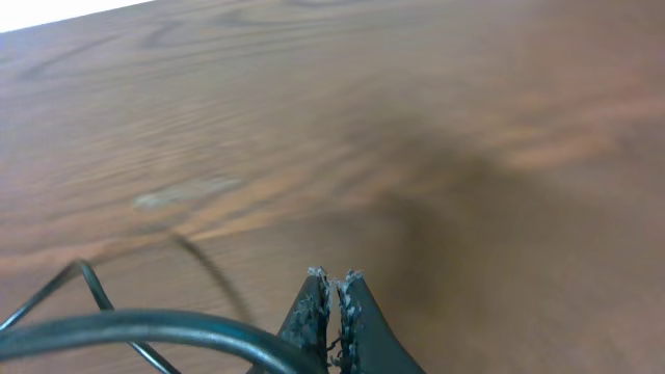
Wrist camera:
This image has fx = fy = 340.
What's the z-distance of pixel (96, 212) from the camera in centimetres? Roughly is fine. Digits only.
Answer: 27
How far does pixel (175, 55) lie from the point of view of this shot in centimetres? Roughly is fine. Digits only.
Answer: 36
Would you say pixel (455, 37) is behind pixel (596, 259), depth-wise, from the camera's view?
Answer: yes
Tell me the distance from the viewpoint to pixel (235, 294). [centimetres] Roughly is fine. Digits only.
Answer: 22
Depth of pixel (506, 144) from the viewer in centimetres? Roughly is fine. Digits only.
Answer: 26
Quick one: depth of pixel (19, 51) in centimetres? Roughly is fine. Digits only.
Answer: 40
